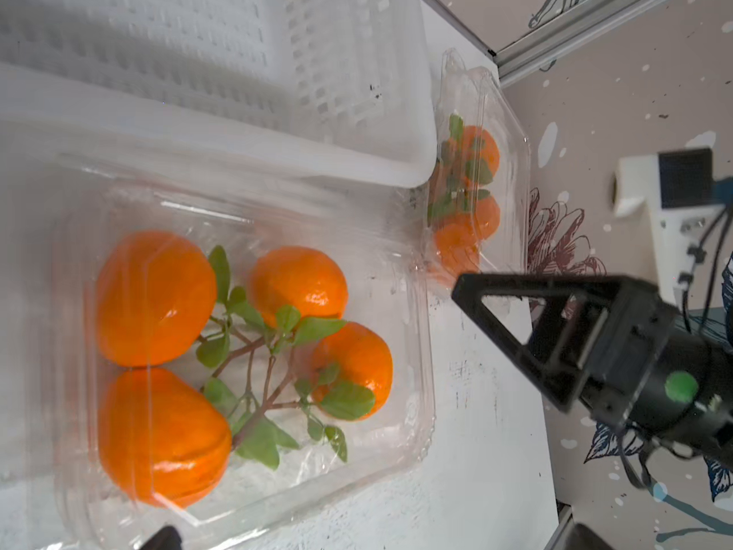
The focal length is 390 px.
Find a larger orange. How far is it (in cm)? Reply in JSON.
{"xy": [165, 437], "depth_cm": 15.9}
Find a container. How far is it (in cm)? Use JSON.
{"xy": [478, 186], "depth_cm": 40.5}
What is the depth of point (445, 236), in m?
0.401
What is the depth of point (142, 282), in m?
0.164
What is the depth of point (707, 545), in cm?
54.7
